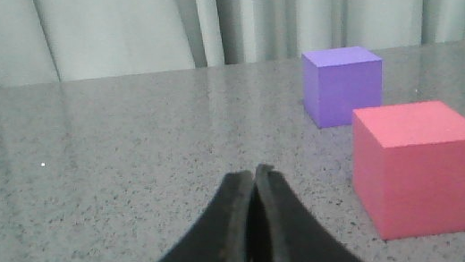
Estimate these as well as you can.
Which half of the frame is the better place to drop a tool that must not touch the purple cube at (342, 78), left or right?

left

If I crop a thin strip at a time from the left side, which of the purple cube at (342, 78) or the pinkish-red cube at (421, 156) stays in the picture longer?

the pinkish-red cube

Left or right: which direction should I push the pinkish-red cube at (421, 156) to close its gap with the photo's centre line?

left

